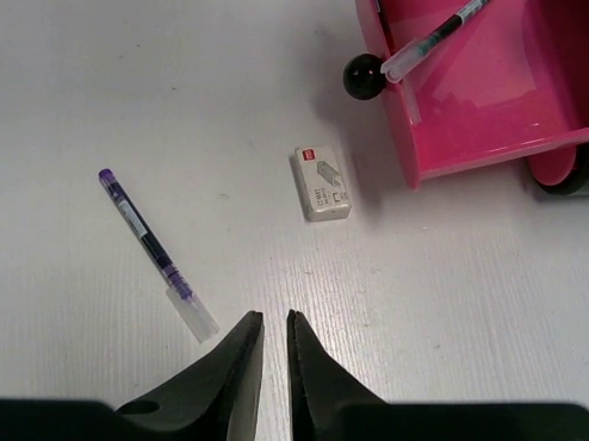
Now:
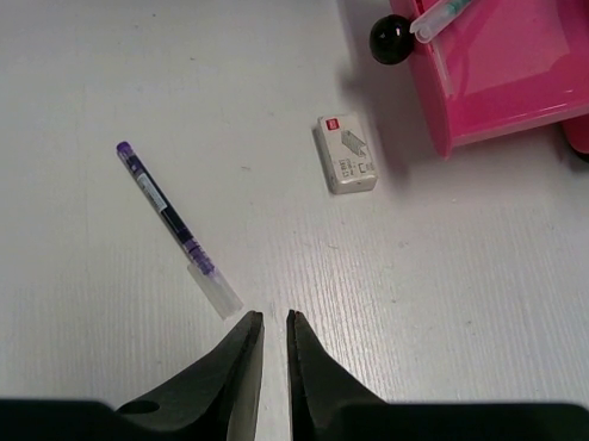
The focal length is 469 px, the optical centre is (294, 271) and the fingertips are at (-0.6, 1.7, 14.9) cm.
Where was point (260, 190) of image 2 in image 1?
[238, 217]
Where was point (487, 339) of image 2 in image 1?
[454, 362]
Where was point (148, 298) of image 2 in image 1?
[127, 322]
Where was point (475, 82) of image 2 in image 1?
[443, 119]
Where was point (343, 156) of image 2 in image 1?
[319, 186]
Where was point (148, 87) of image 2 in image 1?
[130, 117]
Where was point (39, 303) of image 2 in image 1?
[19, 326]
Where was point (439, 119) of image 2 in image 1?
[409, 153]
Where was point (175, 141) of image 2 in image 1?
[156, 168]
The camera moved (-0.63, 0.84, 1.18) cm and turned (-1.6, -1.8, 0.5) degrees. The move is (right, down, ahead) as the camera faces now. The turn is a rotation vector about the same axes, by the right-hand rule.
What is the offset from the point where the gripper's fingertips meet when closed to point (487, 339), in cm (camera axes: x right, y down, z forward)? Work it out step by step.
Match in image 1: (454, 362)
Lens distortion: small
Corrected for the turn = (454, 362) rotated by (1.6, 1.8, -0.5) degrees = (471, 348)
Parallax in x = 471 - 487 = -16 px
Pixels from centre = 471 - 294 = 177 px
Depth = (focal length * move right - pixels from centre * move ahead) / parallax = (469 * (-0.63) - 177 * 1.18) / (-16) = (-295.47 - 208.86) / (-16) = -504.33 / (-16) = 31.5 cm
Right of the camera = (x - centre x) * depth / focal length = (487 - 294) * 31.5 / 469 = 13.0 cm
Down from the camera = (y - centre y) * depth / focal length = (339 - 271) * 31.5 / 469 = 4.6 cm
Offset = (right, down, depth) - fingertips = (13.0, 4.6, 31.5) - (-0.6, 1.7, 14.9) = (13.6, 2.9, 16.6) cm
Would the fingertips close on that exact spot? no
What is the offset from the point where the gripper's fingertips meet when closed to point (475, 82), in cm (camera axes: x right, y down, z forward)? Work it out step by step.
Match in image 1: (443, 119)
Lens distortion: small
Corrected for the turn = (443, 119) rotated by (1.6, 1.8, -0.5) degrees = (459, 101)
Parallax in y = 101 - 82 = 19 px
Pixels from centre = 101 - 271 = -170 px
Depth = (focal length * move down - pixels from centre * move ahead) / parallax = (469 * 0.84 - (-170) * 1.18) / 19 = (393.96 - (-200.6)) / 19 = 594.56 / 19 = 31.3 cm
Right of the camera ~ 12.2 cm
Down from the camera ~ -12.8 cm
Offset = (right, down, depth) - fingertips = (12.2, -12.8, 31.3) - (-0.6, 1.7, 14.9) = (12.8, -14.5, 16.4) cm
Would the fingertips close on that exact spot? no
